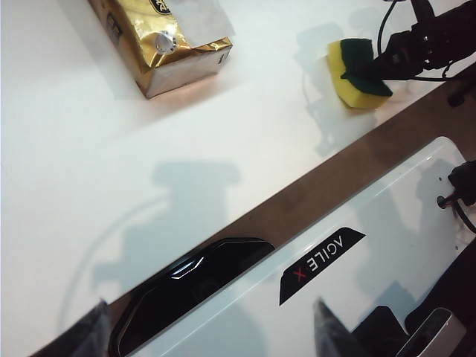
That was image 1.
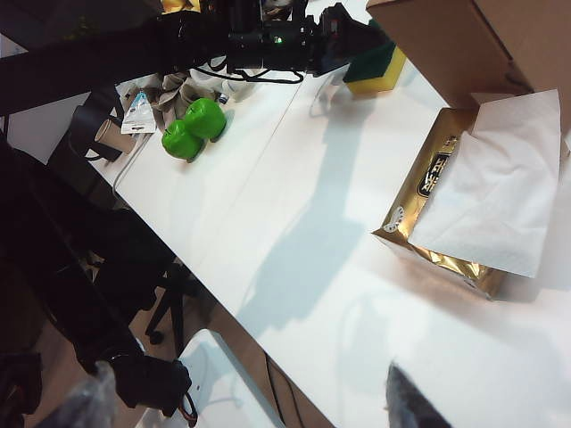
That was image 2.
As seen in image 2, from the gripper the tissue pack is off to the right.
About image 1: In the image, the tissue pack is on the left.
